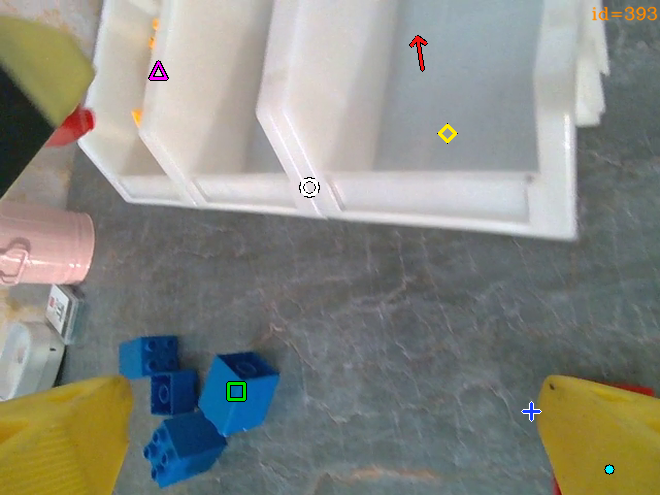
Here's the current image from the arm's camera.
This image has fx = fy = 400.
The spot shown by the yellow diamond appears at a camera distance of 21 cm.
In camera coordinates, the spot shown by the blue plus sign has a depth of 17 cm.
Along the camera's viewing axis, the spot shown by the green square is 24 cm out.
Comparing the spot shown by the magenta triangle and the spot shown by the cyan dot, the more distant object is the spot shown by the magenta triangle.
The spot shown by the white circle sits 21 cm from the camera.
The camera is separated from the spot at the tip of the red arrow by 23 cm.
